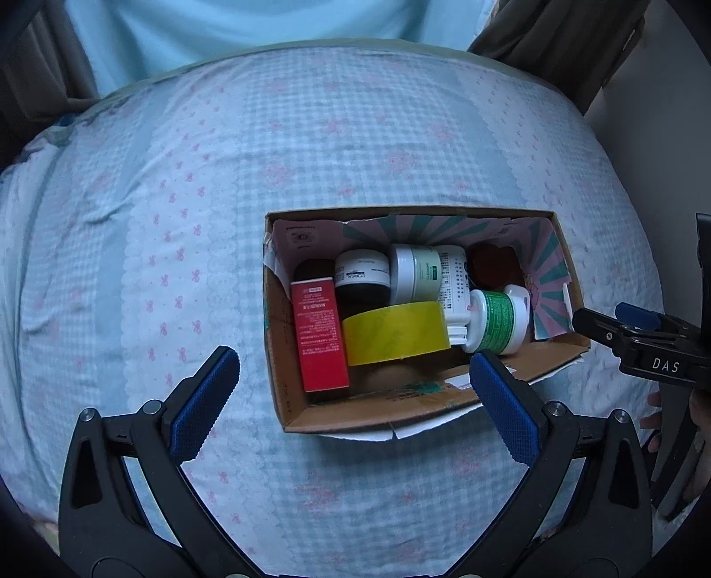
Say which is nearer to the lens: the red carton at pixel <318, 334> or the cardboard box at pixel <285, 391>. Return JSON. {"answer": "cardboard box"}
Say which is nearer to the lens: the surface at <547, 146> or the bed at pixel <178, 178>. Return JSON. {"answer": "bed at pixel <178, 178>"}
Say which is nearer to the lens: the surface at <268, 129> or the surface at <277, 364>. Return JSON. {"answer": "surface at <277, 364>"}
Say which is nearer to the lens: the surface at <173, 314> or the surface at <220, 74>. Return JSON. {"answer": "surface at <173, 314>"}
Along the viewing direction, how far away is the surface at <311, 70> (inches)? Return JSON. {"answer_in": 19.0}
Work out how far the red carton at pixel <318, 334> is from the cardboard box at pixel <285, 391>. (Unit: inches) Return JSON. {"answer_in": 2.8}
